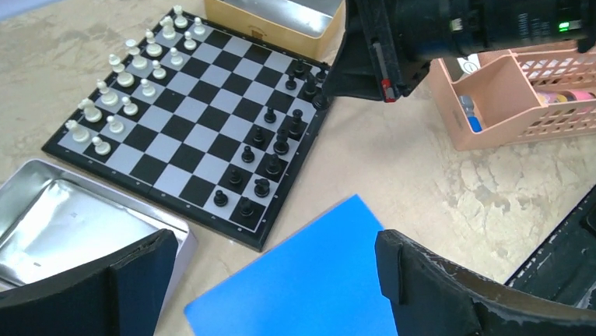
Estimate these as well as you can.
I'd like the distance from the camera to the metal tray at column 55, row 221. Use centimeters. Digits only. 36.1
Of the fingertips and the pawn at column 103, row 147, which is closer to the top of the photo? the pawn at column 103, row 147
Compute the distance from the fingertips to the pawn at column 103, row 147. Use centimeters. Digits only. 32.8
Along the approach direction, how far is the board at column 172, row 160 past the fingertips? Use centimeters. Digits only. 19.8
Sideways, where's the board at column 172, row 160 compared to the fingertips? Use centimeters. 13.8 to the left
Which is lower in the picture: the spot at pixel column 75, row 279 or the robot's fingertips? the spot at pixel column 75, row 279
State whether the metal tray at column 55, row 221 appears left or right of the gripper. left
